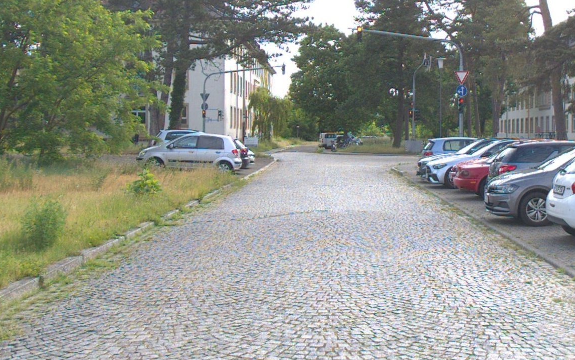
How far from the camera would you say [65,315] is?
24.3 ft

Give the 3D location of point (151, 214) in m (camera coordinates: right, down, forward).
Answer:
(-2.43, 0.59, 14.80)

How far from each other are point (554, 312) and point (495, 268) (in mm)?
2151

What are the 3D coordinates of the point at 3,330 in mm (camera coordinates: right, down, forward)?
(-2340, 1180, 6984)

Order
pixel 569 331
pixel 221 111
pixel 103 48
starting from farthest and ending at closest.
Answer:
pixel 221 111 → pixel 103 48 → pixel 569 331

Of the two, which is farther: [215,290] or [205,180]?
[205,180]

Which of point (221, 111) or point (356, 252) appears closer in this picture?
point (356, 252)

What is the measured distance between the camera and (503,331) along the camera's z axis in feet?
21.7

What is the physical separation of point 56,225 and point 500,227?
778 cm

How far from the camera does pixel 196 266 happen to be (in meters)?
9.84

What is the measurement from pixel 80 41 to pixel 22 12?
6.70ft

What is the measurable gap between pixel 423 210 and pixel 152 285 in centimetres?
964

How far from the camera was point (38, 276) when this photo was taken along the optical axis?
29.4 ft

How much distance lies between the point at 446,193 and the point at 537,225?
7.89 meters

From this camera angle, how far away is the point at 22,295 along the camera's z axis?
837cm

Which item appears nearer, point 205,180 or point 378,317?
point 378,317

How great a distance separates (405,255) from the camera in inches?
413

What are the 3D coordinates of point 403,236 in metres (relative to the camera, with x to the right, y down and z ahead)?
(1.80, 0.83, 12.46)

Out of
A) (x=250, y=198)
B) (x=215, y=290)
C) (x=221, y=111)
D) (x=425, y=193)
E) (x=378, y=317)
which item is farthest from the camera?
(x=221, y=111)

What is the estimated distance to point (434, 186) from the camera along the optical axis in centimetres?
2557

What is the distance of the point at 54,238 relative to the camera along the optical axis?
10339 millimetres

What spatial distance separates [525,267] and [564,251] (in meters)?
1.82

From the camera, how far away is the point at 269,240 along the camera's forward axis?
12.3m
